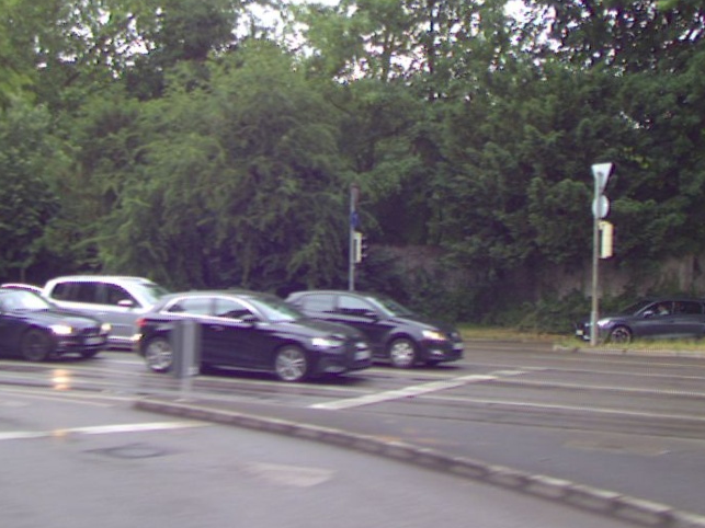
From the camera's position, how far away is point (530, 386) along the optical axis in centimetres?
1768

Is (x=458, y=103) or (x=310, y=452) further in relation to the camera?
(x=458, y=103)

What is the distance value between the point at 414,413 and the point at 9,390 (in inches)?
254

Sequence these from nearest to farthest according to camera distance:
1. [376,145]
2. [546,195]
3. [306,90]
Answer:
[546,195]
[306,90]
[376,145]

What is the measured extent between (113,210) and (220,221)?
4.57 meters

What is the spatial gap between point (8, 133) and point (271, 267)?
1487cm

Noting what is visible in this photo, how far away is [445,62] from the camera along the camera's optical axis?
41.1 m

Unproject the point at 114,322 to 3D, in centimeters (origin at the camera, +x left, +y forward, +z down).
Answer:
(526, 2359, 125)

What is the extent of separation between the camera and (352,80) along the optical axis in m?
37.3

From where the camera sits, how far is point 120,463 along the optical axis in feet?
31.1

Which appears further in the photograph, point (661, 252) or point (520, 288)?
point (520, 288)

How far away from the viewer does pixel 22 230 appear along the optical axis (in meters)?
41.5

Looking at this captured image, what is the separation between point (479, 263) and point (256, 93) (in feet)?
32.5

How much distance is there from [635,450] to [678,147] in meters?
27.4

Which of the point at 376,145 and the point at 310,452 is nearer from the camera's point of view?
the point at 310,452

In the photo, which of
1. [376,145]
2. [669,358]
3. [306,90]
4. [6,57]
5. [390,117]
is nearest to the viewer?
[669,358]

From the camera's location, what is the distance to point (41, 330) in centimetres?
2042

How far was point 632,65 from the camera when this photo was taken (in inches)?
1515

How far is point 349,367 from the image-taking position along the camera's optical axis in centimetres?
1786

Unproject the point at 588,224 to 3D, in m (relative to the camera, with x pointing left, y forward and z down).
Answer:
(-7.09, 34.49, -1.17)

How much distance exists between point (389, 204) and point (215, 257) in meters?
7.11

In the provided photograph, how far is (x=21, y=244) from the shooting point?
140ft

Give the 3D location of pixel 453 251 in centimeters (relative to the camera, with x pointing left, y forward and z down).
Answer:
(-320, 3639, -38)
